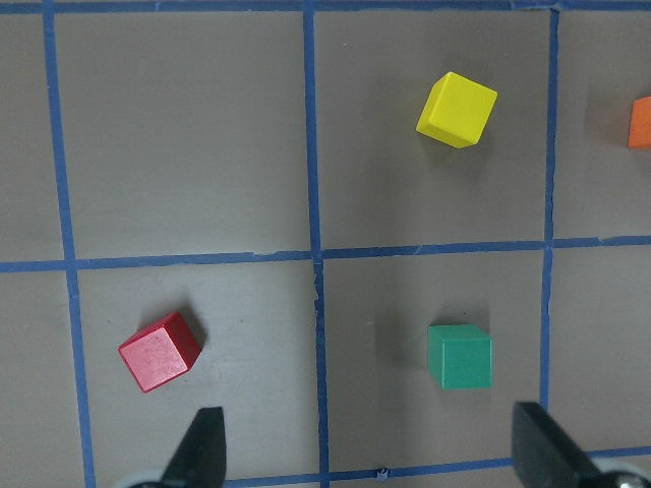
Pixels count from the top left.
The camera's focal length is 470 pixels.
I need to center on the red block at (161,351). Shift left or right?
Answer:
left
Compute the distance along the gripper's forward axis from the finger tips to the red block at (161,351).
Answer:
25.3 centimeters
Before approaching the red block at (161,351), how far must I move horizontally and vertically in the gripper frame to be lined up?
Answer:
16.3 centimeters left and 6.6 centimeters down
